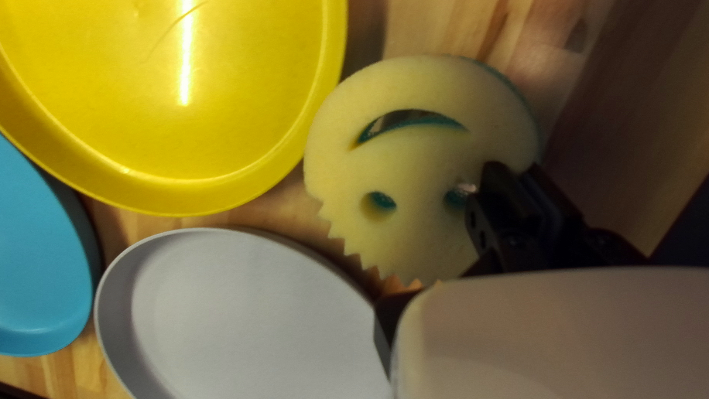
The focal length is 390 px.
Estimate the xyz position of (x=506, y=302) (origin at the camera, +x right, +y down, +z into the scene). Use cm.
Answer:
(2.9, 2.0, 7.2)

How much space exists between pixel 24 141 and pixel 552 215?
304 millimetres

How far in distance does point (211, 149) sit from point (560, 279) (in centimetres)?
22.3

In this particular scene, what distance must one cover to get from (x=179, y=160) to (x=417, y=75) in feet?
0.598

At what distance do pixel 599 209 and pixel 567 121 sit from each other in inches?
2.26

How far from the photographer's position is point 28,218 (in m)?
0.307

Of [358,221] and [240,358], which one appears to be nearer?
[358,221]

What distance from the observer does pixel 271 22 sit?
8.32 inches

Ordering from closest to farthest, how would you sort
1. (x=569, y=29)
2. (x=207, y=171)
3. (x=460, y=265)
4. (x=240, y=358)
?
(x=460, y=265)
(x=569, y=29)
(x=207, y=171)
(x=240, y=358)

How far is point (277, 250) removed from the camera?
0.904 feet

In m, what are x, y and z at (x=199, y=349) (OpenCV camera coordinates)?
(-0.130, 0.131, 0.335)

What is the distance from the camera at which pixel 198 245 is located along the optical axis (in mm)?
285

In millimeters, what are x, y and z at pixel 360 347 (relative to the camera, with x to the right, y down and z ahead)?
(8, 116, 300)

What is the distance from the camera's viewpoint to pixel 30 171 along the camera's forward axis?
0.939ft

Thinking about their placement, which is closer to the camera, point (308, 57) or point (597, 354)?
point (597, 354)

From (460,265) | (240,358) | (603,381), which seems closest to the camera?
(603,381)

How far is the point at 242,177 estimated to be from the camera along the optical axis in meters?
0.253

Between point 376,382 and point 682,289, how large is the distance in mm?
274

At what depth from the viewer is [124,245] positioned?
0.304m

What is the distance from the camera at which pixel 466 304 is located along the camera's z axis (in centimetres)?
7.2

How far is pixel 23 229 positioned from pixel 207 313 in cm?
16.2

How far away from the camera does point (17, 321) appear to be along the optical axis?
0.362 m

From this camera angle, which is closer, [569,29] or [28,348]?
[569,29]
